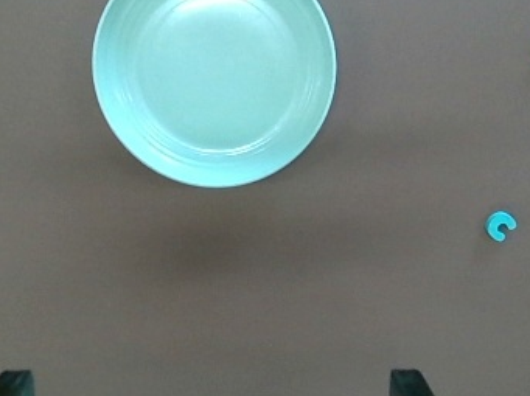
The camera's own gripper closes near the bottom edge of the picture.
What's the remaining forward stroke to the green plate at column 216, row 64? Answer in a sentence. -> The gripper's remaining advance to be level with the green plate at column 216, row 64 is 35.3 centimetres.
